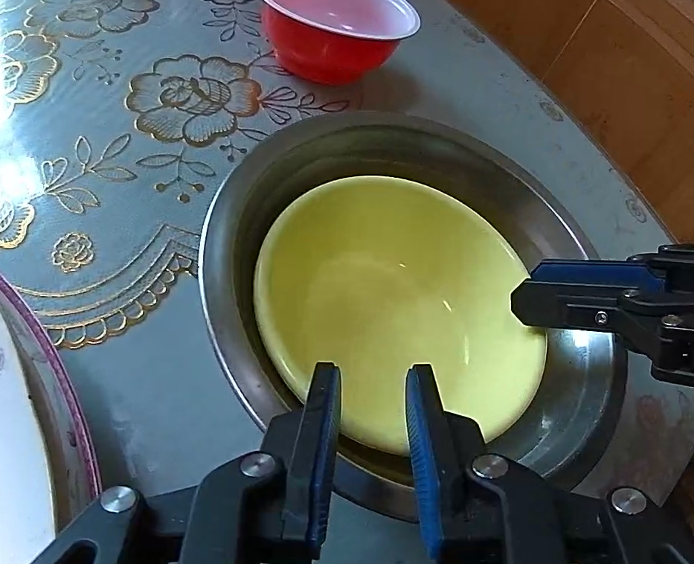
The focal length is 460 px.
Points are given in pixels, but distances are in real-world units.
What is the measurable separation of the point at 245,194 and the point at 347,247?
0.06 metres

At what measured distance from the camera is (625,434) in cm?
22.0

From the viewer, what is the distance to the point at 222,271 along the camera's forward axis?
0.14m

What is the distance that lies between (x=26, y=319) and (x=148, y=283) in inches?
2.52

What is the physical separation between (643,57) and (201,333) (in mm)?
1125

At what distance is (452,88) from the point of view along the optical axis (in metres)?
0.35

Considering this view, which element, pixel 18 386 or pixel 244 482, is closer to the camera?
pixel 244 482

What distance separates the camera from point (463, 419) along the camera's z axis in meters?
0.10

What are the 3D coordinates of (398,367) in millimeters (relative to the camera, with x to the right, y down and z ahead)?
(21, 36, 189)

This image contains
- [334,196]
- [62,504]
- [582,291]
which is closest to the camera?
[62,504]

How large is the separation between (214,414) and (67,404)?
61 millimetres

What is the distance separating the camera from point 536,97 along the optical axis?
401mm

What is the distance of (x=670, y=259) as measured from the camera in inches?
6.68

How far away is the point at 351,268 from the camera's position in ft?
0.66

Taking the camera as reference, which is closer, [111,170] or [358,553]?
[358,553]

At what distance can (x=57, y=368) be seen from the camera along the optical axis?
12.8 cm

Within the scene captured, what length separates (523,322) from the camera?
173 millimetres

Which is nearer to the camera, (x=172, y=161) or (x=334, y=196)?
(x=334, y=196)

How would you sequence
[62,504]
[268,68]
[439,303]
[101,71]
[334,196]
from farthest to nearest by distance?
[268,68], [101,71], [439,303], [334,196], [62,504]

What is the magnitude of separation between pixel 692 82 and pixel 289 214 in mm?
1059

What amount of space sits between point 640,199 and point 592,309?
298mm

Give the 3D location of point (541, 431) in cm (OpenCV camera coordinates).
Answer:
(7.7, 6.1, 16.4)

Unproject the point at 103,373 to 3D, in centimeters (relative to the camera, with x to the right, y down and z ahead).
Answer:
(-9.9, 3.8, 16.3)
